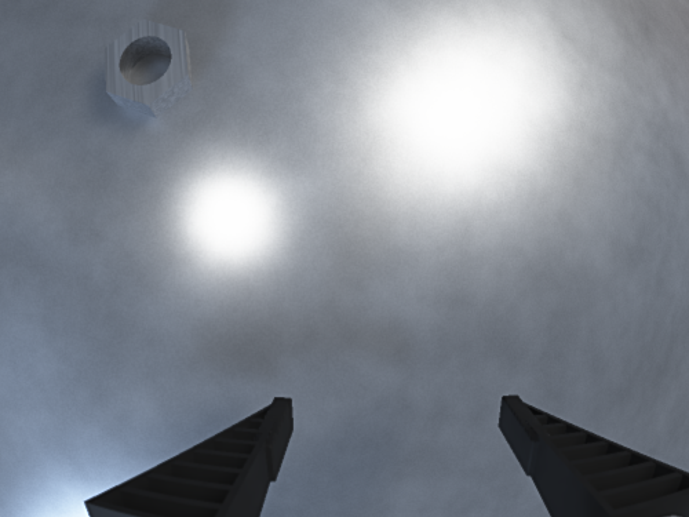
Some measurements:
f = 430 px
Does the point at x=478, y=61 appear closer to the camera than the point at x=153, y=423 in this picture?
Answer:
No.
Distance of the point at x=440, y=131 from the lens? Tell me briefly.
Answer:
Depth: 18.0 cm.
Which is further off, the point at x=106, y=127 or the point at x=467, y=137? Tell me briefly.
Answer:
The point at x=467, y=137 is deeper.
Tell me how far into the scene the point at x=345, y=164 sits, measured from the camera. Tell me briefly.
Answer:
About 17.1 cm from the camera.
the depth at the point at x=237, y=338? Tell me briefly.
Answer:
The depth is 16.4 cm.
